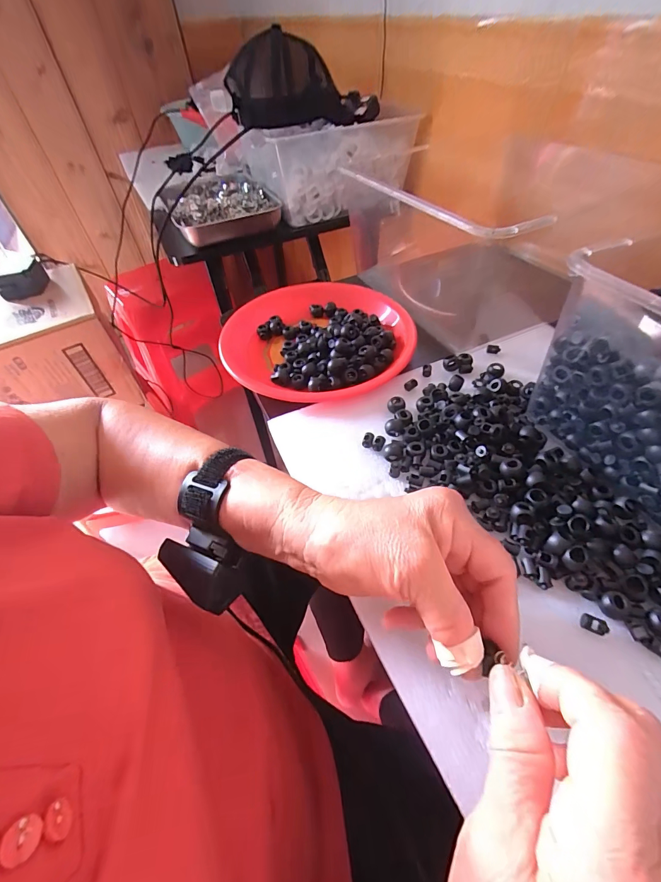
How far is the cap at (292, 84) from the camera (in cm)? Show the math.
Opposite edges: (229, 95), (376, 96)
Physical span ≈ 25.6 cm
Apparent span = √((376 − 229)² + (96 − 95)²) = 147 px
Focal length ≈ 360 px
Distance from the camera = focal length × physical span / apparent span = 360 × 25.6 / 147 = 62.7 cm
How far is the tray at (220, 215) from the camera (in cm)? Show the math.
Opposite edges: (170, 222), (275, 196)
Physical span ≈ 21.2 cm
Apparent span = √((275 − 170)² + (222 − 196)²) = 108 px
Distance from the camera = focal length × physical span / apparent span = 360 × 21.2 / 108 = 70.7 cm
